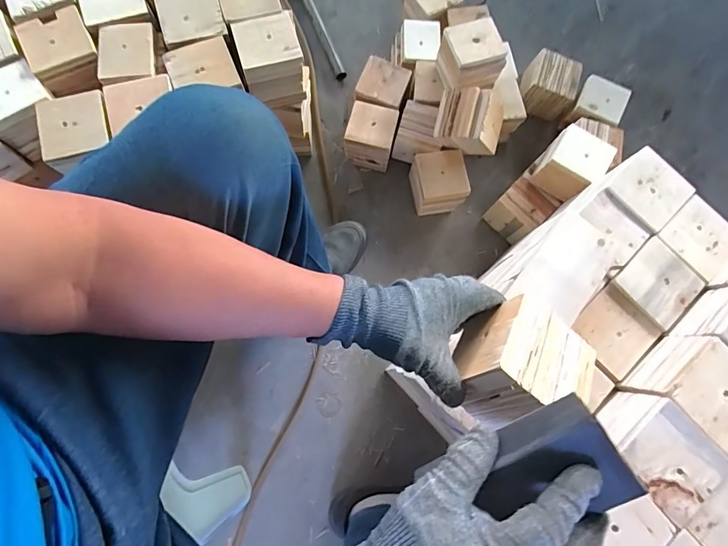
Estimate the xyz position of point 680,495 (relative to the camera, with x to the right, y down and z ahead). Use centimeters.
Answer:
(32.1, 22.6, 43.2)

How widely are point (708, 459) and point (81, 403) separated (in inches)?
23.61

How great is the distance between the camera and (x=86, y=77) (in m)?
0.639

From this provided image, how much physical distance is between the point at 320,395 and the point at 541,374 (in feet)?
1.672

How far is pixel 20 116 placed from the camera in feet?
2.002

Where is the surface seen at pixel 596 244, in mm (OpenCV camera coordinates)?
(303, -37, 554)

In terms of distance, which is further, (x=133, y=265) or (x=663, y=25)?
(x=663, y=25)

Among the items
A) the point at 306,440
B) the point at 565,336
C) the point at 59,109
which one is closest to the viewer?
the point at 565,336

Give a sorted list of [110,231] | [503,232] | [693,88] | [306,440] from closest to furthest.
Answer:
[110,231] < [306,440] < [503,232] < [693,88]

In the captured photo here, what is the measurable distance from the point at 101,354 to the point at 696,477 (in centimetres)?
58.2

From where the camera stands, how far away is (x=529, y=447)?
29.4 centimetres

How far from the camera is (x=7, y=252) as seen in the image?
234 millimetres

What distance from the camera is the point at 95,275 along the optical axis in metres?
0.278

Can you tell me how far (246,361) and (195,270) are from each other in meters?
0.507

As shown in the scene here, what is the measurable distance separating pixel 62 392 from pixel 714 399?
630mm

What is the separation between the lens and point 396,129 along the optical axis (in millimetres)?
846

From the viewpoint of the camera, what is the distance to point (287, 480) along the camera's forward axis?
76.0 cm

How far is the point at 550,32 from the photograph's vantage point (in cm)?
106.2

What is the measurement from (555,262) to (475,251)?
34.4 centimetres

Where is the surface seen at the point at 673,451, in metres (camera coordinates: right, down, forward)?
(0.321, 0.185, 0.441)

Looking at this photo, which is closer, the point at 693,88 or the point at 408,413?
the point at 408,413

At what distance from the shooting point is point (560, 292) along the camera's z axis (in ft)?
1.738

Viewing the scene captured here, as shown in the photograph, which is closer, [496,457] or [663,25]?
[496,457]
